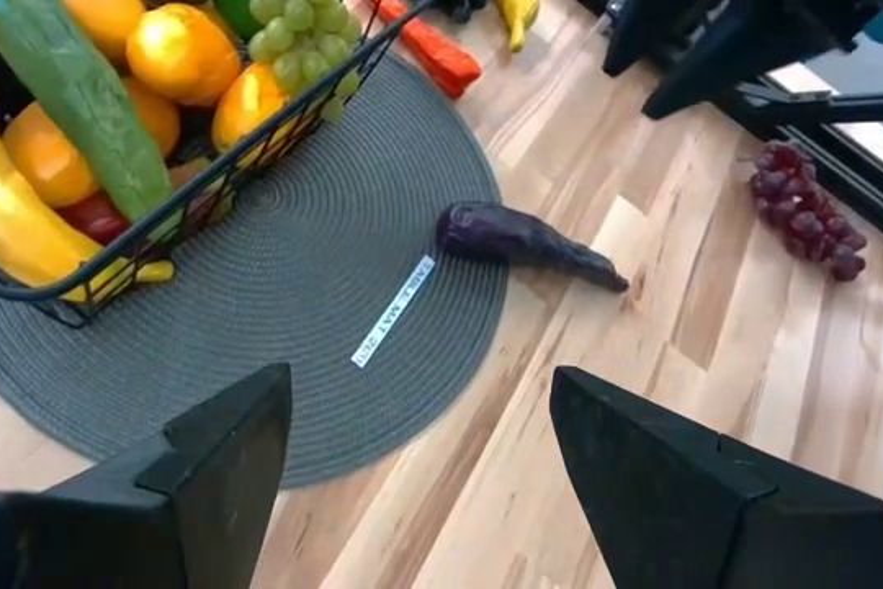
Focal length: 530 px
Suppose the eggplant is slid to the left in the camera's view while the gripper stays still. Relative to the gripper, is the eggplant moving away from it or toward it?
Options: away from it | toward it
toward it
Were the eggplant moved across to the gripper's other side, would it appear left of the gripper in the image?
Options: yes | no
yes
